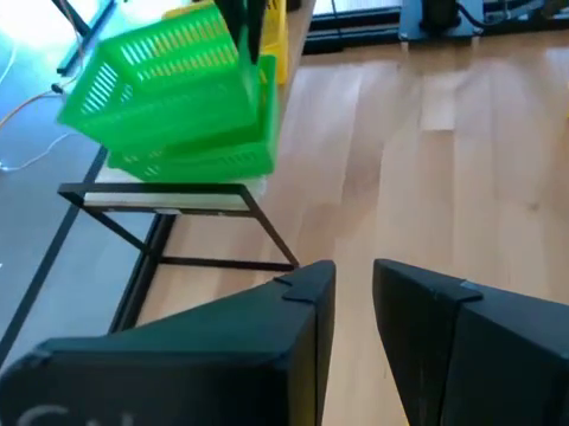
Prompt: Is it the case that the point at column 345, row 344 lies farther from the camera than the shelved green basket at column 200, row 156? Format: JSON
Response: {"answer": true}

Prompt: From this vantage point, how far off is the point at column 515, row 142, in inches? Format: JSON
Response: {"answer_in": 19.0}

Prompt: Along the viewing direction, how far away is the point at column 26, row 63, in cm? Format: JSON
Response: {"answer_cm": 229.5}

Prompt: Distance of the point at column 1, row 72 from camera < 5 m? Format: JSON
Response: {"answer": true}

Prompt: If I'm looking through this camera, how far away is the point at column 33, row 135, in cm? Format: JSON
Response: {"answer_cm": 193.9}

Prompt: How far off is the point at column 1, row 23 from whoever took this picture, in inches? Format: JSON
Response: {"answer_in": 103.7}

